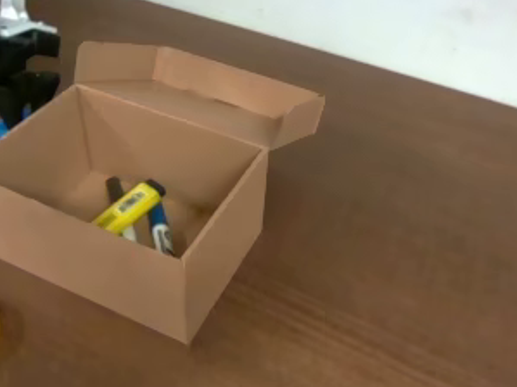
- If the box at (175, 120) were pushed to the left in the image, would it end up nearer the photo's centre?
- No.
- If the right half of the photo were blacked out, could you still see the part of the box at (175, 120)?
- Yes.
